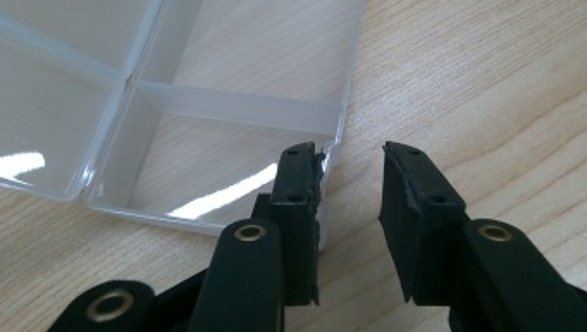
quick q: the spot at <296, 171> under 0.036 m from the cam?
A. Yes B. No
B
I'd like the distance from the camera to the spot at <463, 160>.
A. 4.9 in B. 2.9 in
A
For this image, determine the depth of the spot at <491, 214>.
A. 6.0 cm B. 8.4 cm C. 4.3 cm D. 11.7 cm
D
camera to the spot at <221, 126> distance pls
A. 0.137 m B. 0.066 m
A
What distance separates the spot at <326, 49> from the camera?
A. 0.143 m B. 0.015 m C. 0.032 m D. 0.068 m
A
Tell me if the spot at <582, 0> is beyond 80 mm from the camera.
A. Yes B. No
A
